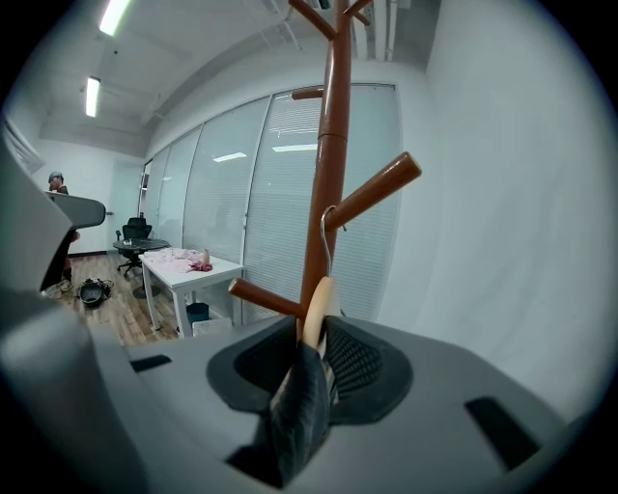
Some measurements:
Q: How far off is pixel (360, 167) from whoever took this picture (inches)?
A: about 31.5 inches
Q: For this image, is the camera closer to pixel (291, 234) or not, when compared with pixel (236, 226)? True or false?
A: true
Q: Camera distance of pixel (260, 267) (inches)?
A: about 41.8 inches
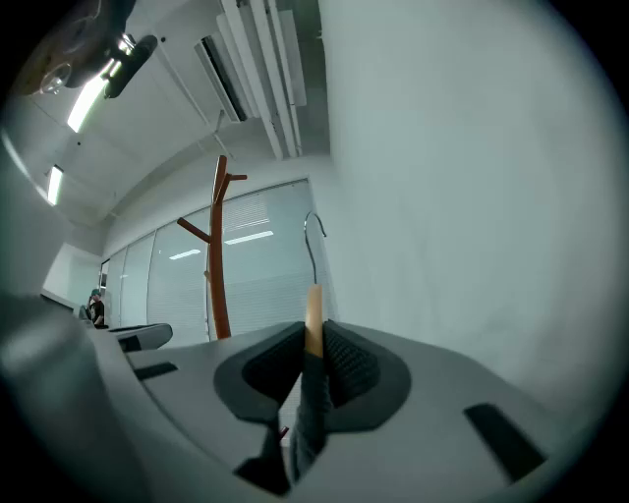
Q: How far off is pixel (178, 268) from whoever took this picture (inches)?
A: about 45.4 inches
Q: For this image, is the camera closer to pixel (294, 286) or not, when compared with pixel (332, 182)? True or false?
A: true
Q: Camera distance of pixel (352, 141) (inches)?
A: about 29.3 inches
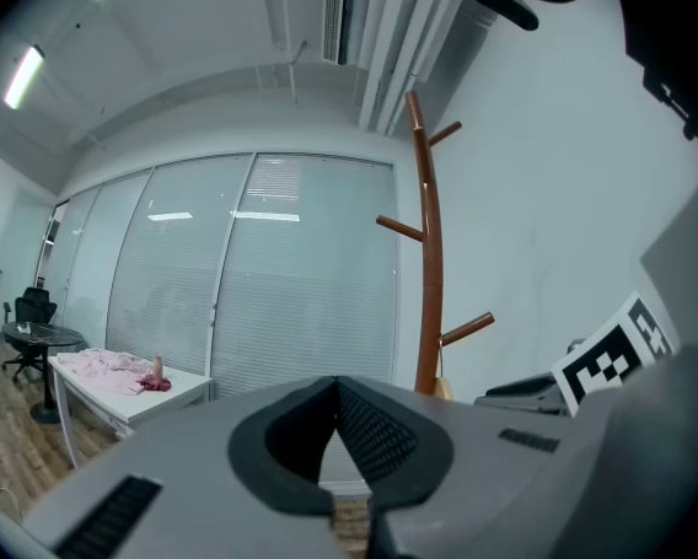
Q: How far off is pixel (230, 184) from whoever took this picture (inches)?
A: about 41.3 inches
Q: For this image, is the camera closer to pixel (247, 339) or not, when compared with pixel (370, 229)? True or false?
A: true
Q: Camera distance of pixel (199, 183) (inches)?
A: about 40.0 inches
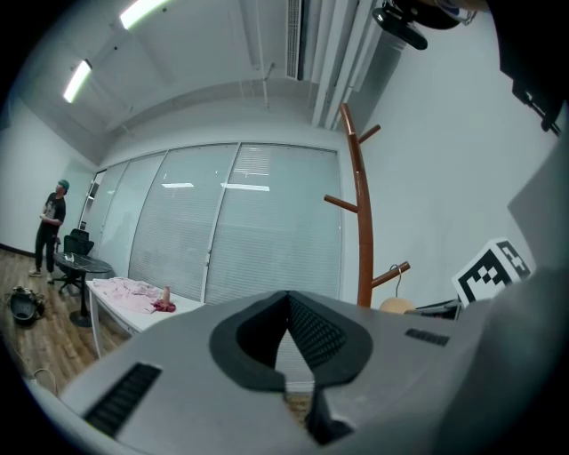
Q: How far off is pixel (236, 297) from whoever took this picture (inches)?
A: about 35.1 inches
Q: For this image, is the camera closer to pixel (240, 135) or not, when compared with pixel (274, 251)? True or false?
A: false
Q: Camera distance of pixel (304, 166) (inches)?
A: about 46.9 inches
